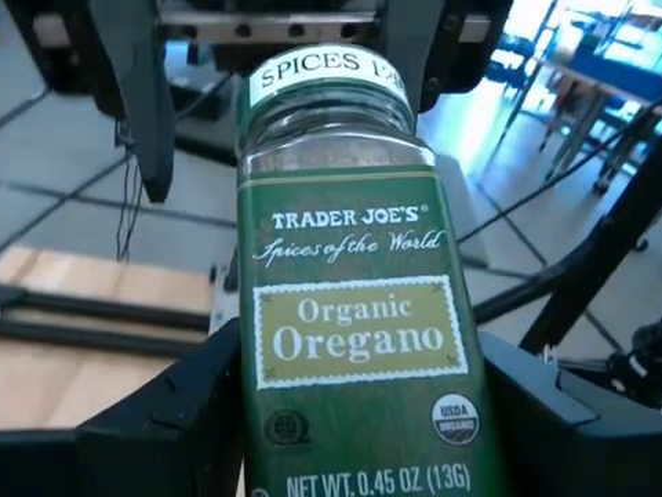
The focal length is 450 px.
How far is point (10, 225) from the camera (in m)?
1.92
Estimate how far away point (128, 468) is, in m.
0.04
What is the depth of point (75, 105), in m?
3.03
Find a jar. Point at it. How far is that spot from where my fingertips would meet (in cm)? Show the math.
Where the fingertips would meet: at (341, 331), depth ≈ 11.0 cm
Jar: at (368, 407), depth ≈ 7.4 cm
Forward = object depth - fingertip depth = 7.4 - 11.0 = -3.6 cm
Right of the fingertips ≈ 0.1 cm
Down from the fingertips ≈ 0.7 cm
Distance = √(forward² + right² + down²) = √((-3.6)² + 0.1² + 0.7²) = 3.7 cm
